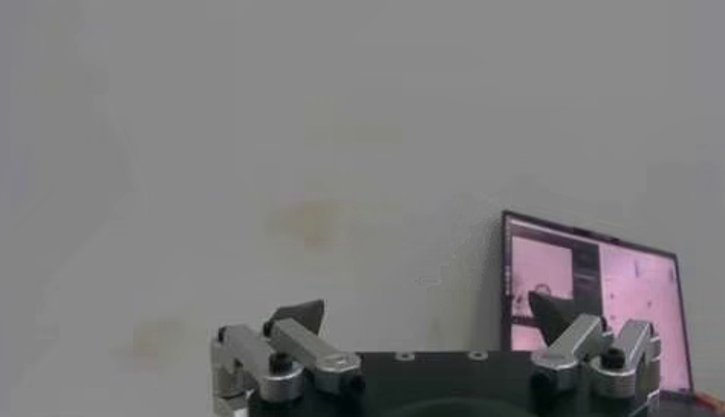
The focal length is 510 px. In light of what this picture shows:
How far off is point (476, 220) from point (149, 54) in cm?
50.7

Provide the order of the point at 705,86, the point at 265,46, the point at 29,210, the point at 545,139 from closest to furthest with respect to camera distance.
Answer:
the point at 29,210, the point at 265,46, the point at 545,139, the point at 705,86

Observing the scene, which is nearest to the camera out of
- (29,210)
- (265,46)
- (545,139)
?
(29,210)

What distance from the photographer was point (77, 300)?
0.626 metres

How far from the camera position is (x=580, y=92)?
82.9 centimetres

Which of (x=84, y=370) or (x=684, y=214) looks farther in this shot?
(x=684, y=214)

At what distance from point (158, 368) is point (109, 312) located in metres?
0.090

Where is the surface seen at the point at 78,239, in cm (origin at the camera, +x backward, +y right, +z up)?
(-63.0, -33.6, -3.6)

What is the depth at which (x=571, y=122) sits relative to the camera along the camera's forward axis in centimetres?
82.1

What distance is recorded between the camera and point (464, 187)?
762 mm

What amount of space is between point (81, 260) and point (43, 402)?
0.534 ft

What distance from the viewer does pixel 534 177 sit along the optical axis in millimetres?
796

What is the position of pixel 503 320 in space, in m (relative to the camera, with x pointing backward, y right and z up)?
(-0.709, 0.203, -0.159)

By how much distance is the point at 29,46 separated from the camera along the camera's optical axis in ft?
2.088

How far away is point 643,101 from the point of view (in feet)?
2.837

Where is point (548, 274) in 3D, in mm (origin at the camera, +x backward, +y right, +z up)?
(-754, 286, -101)

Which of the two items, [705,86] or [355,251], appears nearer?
[355,251]

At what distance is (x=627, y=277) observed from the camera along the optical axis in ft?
2.633

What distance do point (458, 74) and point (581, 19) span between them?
0.890 feet

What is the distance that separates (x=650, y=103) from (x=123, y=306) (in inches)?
35.49

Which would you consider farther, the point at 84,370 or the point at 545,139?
the point at 545,139

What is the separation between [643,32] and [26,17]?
95.6 centimetres

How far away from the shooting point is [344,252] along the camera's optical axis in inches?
27.89
